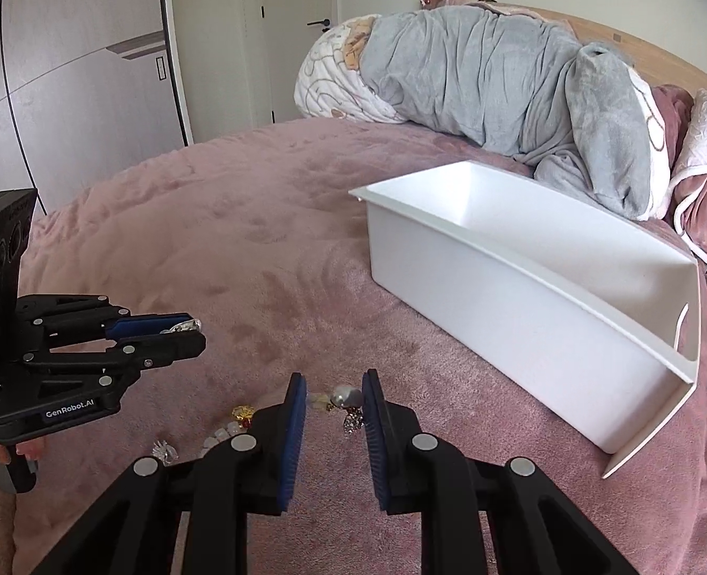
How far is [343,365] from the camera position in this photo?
0.243m

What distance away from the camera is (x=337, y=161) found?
2.037 ft

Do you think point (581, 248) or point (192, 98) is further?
point (192, 98)

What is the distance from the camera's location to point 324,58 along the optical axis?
0.795 meters

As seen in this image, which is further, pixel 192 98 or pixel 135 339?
pixel 192 98

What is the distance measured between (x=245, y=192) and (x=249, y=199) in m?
0.028

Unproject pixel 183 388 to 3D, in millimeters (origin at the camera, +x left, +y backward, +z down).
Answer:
(136, -224, 81)

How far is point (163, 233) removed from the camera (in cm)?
41.0

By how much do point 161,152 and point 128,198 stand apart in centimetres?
132.7

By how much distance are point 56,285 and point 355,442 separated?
0.460 meters

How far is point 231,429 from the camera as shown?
0.641 ft

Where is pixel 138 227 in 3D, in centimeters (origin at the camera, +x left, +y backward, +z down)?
(34.0, -42.6, -9.9)

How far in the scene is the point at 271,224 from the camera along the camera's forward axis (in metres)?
0.437

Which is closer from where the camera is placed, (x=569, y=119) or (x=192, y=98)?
(x=569, y=119)

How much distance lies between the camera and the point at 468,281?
216 millimetres

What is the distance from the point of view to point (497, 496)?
0.059m

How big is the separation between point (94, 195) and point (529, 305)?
0.727 m

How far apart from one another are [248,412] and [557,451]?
22.1 cm

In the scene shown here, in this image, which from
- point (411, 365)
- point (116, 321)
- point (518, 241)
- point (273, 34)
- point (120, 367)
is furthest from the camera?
point (273, 34)

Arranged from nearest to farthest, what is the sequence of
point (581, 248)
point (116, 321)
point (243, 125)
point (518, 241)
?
point (116, 321) < point (581, 248) < point (518, 241) < point (243, 125)

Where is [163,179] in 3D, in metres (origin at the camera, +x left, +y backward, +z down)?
(0.375, -0.541, -0.219)

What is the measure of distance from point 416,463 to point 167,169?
0.703m

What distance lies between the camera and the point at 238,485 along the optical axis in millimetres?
59
